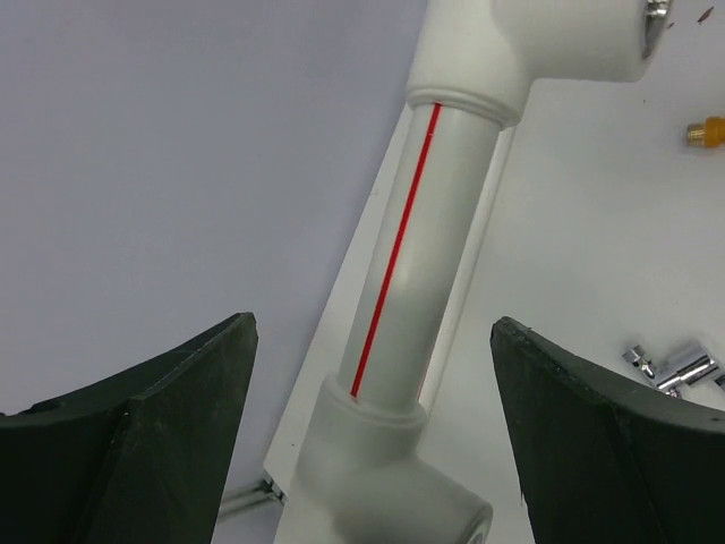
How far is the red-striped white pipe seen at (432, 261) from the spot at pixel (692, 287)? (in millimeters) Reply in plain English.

I get 378 mm.

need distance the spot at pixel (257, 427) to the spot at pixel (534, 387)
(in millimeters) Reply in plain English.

roughly 687 mm

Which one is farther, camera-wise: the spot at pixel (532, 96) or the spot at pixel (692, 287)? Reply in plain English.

the spot at pixel (532, 96)

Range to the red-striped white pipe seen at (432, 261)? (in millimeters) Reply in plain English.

It's roughly 132 mm from the lens.

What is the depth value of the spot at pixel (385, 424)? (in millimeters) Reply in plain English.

That's 137 mm.

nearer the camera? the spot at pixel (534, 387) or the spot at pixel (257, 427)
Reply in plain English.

The spot at pixel (534, 387), by the look of it.

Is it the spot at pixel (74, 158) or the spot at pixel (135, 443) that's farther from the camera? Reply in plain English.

I'd go with the spot at pixel (74, 158).

